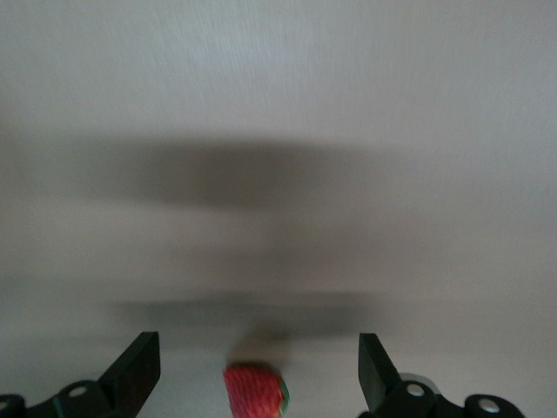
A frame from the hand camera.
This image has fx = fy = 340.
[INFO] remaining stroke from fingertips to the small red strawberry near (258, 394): 0.4 in.
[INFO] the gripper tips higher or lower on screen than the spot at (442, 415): Higher.
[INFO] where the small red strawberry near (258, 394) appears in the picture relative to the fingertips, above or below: Below.
